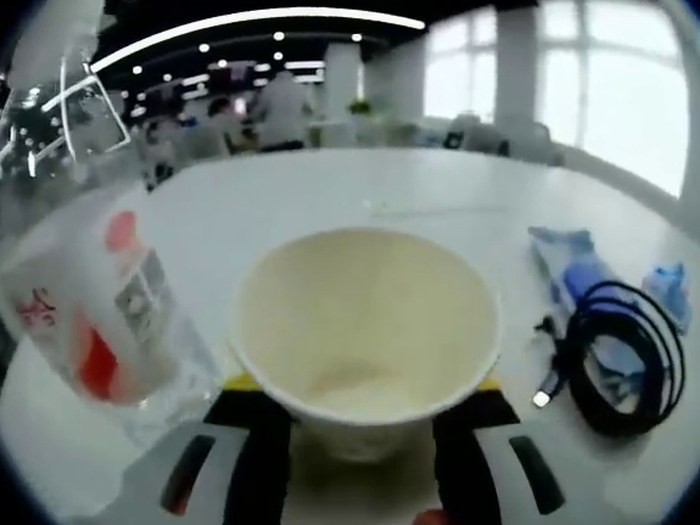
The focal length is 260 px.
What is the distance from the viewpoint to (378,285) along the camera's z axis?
3.89 inches

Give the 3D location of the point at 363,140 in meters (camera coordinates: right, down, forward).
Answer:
(0.138, -1.323, 2.605)

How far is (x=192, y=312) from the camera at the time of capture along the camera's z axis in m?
0.16

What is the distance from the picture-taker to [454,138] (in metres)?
2.13

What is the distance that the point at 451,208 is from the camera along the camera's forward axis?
0.34 meters

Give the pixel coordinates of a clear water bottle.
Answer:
(62, 256)

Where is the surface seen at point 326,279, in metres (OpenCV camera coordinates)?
(-0.009, 0.006, 0.097)

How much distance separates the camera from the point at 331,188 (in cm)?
40.5

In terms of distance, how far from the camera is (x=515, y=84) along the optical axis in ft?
6.27

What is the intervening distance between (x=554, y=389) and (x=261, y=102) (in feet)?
8.27

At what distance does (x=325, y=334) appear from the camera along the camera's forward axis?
104mm

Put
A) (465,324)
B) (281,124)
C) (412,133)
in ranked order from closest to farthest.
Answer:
(465,324)
(281,124)
(412,133)

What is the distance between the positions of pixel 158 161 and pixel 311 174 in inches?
104.32

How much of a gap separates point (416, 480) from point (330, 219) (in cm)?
26.5

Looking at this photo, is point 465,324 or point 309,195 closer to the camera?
point 465,324

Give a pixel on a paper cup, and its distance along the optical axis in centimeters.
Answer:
(365,329), 10.6 centimeters

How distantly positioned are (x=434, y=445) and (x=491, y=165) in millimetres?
858

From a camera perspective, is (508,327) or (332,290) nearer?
(332,290)

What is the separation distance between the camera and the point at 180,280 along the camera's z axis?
0.636 feet
